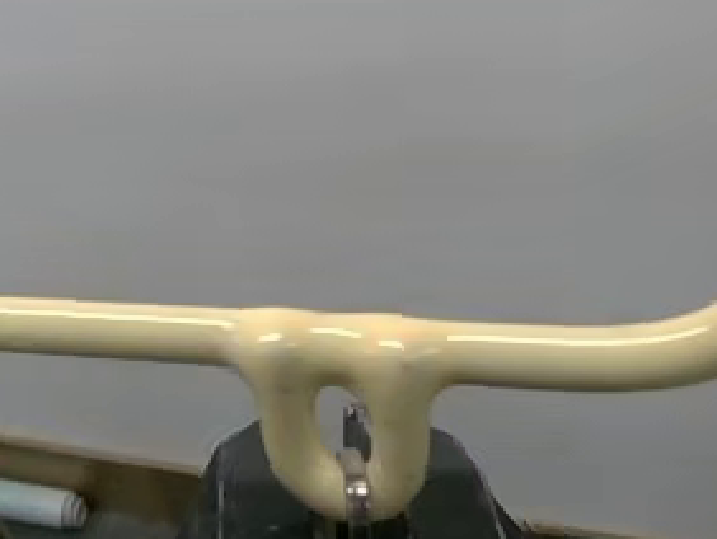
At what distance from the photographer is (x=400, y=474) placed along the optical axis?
7.5 cm

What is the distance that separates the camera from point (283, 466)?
7.6 centimetres

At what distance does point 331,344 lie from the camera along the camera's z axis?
0.240 feet

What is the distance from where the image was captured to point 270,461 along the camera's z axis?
7.6cm

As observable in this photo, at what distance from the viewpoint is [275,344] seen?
7.3cm

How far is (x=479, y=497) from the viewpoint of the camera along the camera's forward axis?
0.078 m
